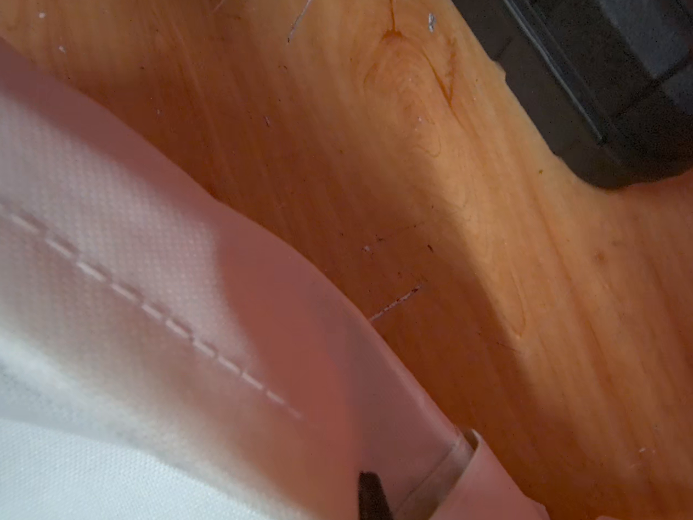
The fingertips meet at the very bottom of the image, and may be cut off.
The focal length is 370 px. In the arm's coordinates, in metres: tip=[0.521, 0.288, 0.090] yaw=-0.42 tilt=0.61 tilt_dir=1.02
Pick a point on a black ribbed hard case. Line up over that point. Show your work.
Black ribbed hard case: pixel (661, 51)
Going straight down, the gripper lands at: (332, 428)
Gap right in the picture ≈ 0.103 m
Gap up in the picture ≈ 0.122 m
Picture right, in the arm's axes = (cos(yaw), sin(yaw)) = (cos(-0.42), sin(-0.42)) = (0.913, -0.408)
Picture up, in the arm's axes = (-sin(yaw), cos(yaw)) = (0.408, 0.913)
Move = gap right × picture right + gap up × picture up = 0.103 × (0.913, -0.408) + 0.122 × (0.408, 0.913) = (0.144, 0.069) m
Goal = tip + move = (0.521, 0.288) + (0.144, 0.069) = (0.665, 0.357) m
Length of the move = √(0.144² + 0.069²) = 0.160 m
Lined up before the move (within 0.02 m)? 0.160 ≥ 0.02, so no
